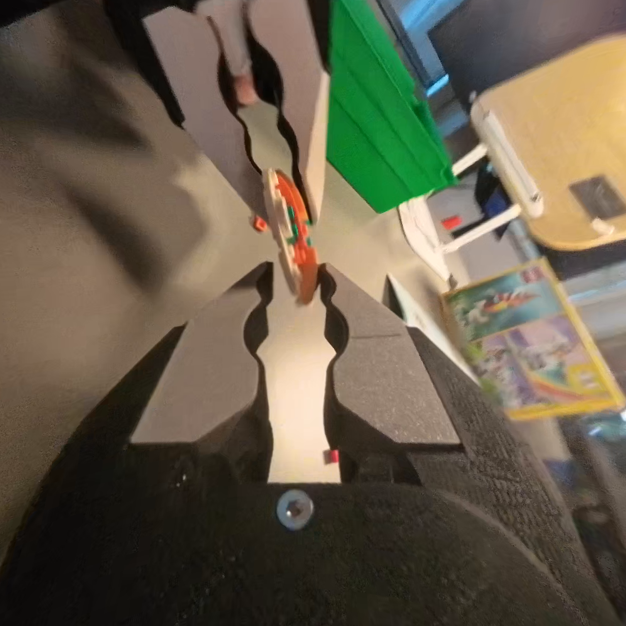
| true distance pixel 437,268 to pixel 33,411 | 58 cm |
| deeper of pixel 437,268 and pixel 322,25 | Pixel 437,268 |
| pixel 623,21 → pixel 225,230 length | 163 cm |
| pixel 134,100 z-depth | 17 cm |
